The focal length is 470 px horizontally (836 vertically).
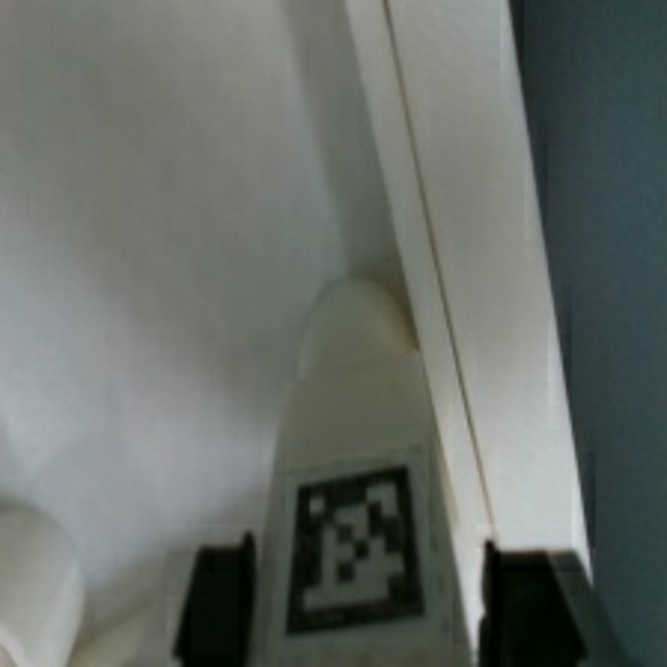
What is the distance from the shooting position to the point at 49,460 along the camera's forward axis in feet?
0.481

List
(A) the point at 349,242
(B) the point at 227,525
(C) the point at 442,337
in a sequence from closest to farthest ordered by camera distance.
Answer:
(C) the point at 442,337 < (A) the point at 349,242 < (B) the point at 227,525

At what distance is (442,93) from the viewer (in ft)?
0.298

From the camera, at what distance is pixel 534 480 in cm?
11.2

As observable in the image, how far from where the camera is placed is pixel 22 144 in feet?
0.405

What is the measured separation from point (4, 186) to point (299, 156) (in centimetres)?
8.0

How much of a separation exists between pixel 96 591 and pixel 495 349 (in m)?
0.136

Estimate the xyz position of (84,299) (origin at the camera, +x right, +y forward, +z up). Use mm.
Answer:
(-72, 133, 5)

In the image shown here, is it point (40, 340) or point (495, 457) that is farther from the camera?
point (40, 340)

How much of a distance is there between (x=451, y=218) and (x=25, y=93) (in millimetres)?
108

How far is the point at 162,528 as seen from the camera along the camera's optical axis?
0.496ft

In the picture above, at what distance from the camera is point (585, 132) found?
121 mm

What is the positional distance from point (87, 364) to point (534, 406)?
12.2 cm

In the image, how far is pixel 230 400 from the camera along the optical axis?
140mm

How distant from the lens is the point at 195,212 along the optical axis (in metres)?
0.127

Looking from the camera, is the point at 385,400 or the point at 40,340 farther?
the point at 40,340

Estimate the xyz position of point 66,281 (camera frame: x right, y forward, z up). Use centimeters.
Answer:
(-7.6, 13.2, 0.7)

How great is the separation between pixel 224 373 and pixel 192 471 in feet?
0.075

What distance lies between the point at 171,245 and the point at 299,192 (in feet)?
0.120

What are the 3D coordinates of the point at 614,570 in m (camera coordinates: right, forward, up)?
(0.089, 0.153, -0.044)

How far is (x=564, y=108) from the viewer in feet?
0.392

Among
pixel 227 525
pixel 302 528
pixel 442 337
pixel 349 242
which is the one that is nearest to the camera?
pixel 302 528
